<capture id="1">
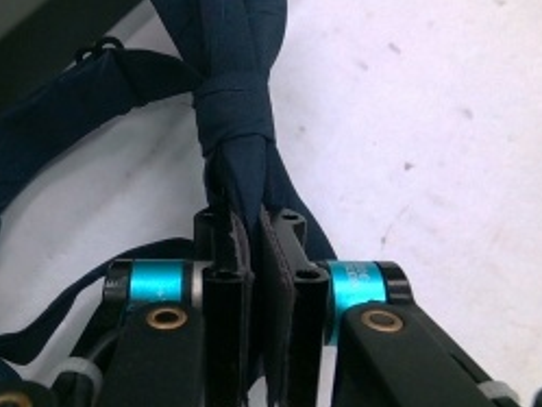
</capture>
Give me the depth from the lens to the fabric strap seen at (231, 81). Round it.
9 cm

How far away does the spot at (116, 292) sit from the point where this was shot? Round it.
8 cm

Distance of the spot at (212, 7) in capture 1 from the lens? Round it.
10 cm

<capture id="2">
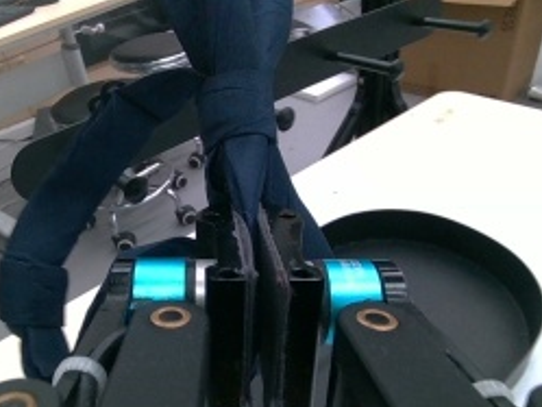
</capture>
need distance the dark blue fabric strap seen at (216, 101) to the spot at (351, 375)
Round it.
6 cm

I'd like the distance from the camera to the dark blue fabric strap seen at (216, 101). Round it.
10 cm

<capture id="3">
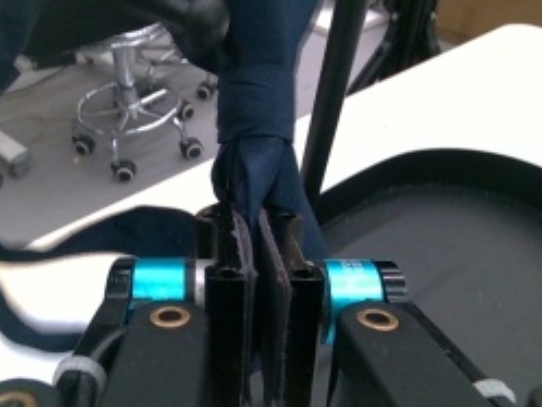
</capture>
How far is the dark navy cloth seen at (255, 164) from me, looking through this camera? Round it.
10 cm

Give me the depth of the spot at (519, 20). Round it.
187 cm

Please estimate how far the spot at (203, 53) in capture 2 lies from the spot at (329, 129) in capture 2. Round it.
203 cm

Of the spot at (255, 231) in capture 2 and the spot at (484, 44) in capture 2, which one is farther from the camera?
the spot at (484, 44) in capture 2

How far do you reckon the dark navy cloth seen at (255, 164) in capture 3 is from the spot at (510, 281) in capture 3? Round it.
23 cm

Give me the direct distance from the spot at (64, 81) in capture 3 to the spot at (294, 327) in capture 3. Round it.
204 cm

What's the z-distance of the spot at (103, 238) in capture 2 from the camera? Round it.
150 cm

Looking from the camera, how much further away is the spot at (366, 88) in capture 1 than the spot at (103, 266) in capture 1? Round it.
4 cm

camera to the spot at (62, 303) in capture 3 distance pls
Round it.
25 cm

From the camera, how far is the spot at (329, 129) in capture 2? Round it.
209 cm

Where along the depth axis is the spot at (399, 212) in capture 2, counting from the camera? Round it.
38 cm

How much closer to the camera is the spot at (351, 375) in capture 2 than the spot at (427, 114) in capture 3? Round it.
37 cm

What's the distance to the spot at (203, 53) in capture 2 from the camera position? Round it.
10 cm

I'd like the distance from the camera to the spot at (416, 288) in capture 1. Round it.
14 cm

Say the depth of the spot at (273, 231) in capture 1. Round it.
9 cm

